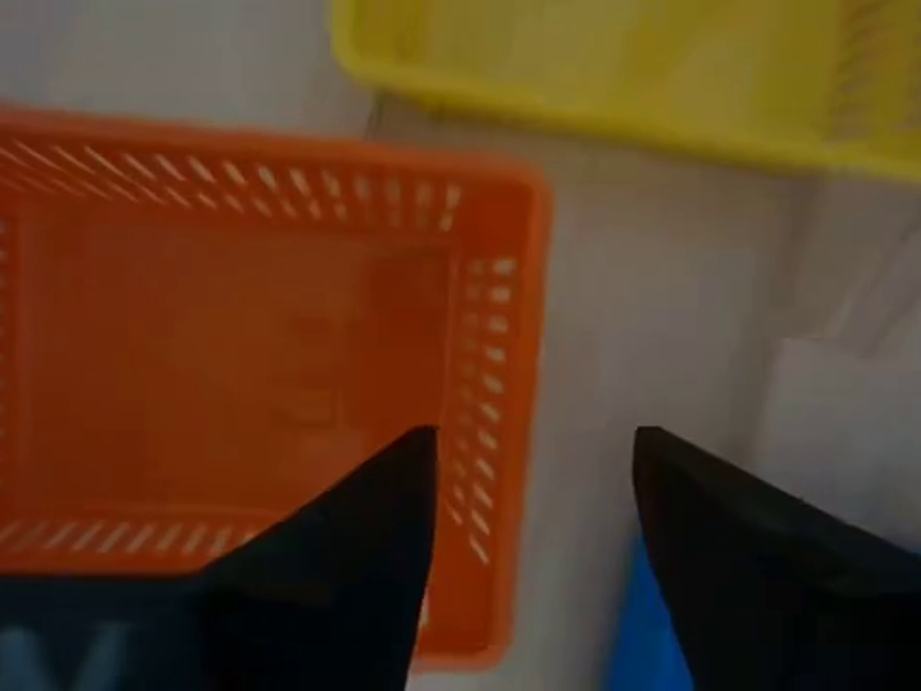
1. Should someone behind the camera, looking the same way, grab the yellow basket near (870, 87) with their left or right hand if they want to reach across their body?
Left.
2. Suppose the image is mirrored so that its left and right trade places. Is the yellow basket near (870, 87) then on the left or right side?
Left.
